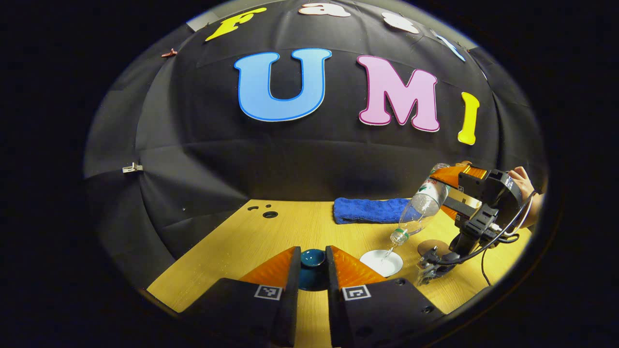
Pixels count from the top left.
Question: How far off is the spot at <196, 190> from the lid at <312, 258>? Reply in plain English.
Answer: The spot at <196, 190> lies at a distance from the lid at <312, 258> of about 25.4 inches.

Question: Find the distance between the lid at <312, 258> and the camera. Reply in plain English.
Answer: From where the picture was taken, the lid at <312, 258> is about 4.7 inches away.

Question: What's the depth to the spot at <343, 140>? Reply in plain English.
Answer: The range from the camera to the spot at <343, 140> is 19.3 inches.

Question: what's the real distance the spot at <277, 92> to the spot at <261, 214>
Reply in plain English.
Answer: The actual distance between the spot at <277, 92> and the spot at <261, 214> is close to 18.5 inches.

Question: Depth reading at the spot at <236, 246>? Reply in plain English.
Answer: From the viewpoint of this photo, the spot at <236, 246> is 12.9 inches away.

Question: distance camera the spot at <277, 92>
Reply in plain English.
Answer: The spot at <277, 92> sits 16.1 inches from the camera.

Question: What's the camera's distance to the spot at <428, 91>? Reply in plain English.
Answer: The estimated depth of the spot at <428, 91> from the camera is 15.0 inches.

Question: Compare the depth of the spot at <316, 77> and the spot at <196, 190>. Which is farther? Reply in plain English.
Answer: For the spot at <316, 77> versus the spot at <196, 190>, the deeper object is the spot at <196, 190>.

